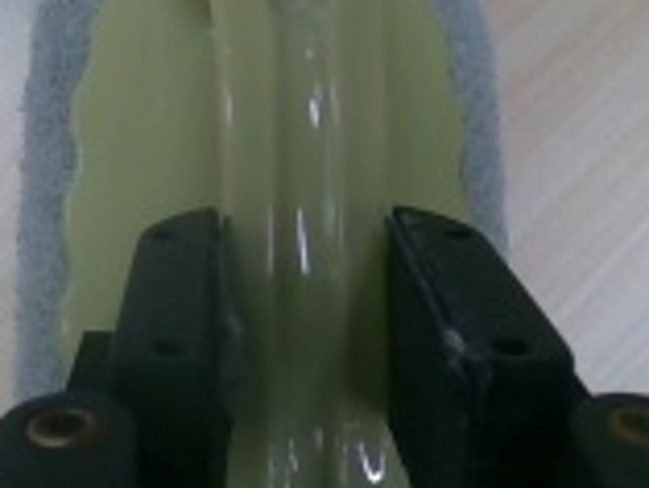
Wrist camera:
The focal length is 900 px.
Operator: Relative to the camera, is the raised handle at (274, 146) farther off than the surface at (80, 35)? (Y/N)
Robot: N.
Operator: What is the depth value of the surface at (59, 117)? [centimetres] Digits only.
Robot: 12.8
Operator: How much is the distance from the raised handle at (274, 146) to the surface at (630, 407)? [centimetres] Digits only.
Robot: 4.7
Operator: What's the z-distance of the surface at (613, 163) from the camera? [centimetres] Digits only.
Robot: 26.4
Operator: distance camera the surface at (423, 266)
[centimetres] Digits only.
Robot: 9.3
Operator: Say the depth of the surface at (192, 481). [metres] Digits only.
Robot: 0.076
